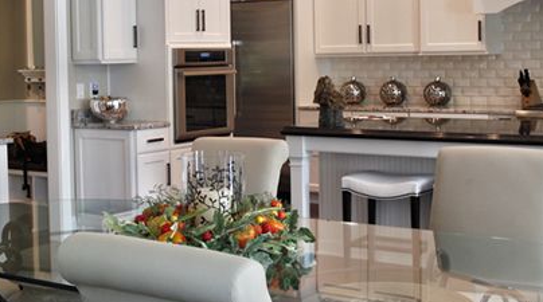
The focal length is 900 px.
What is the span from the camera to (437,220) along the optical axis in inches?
132

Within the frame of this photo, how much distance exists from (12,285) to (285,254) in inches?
46.4

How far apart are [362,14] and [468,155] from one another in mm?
4300

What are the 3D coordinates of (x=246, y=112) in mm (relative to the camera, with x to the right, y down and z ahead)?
(-218, -341, 7802)

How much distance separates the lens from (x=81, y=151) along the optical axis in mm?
6084

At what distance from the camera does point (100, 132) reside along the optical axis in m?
5.96

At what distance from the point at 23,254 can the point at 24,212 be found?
719mm

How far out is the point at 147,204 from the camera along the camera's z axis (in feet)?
9.21

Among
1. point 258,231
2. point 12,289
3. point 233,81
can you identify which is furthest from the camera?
point 233,81

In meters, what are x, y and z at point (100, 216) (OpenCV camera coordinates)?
(-0.65, 0.25, 3.39)

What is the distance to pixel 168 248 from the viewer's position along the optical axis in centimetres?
168

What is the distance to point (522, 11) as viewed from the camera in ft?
23.1

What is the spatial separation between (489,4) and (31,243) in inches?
177

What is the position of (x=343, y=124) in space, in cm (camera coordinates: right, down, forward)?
(40, -15, 509)

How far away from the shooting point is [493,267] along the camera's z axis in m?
2.60

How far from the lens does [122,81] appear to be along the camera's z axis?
6264 mm

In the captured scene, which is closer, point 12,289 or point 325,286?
point 325,286

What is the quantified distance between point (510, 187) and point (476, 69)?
4.26 metres

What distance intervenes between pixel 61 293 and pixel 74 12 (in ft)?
10.5

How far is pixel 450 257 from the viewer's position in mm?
2731

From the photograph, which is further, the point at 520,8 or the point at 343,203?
the point at 520,8

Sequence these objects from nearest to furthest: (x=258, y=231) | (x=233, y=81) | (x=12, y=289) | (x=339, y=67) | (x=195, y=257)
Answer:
(x=195, y=257) < (x=258, y=231) < (x=12, y=289) < (x=233, y=81) < (x=339, y=67)

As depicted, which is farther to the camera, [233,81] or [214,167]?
[233,81]
